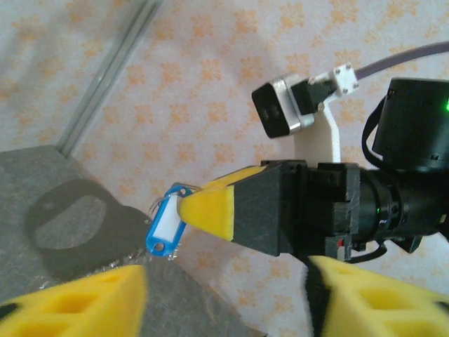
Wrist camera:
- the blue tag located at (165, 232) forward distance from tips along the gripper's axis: 2.9 inches.
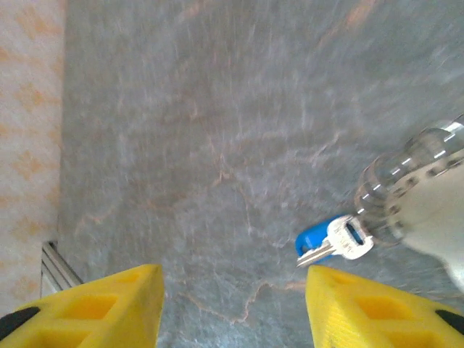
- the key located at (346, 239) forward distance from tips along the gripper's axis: 2.6 inches.
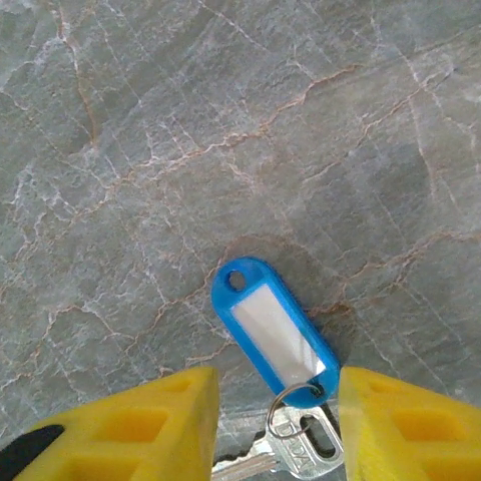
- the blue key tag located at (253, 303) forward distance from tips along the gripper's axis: 1.1 inches.
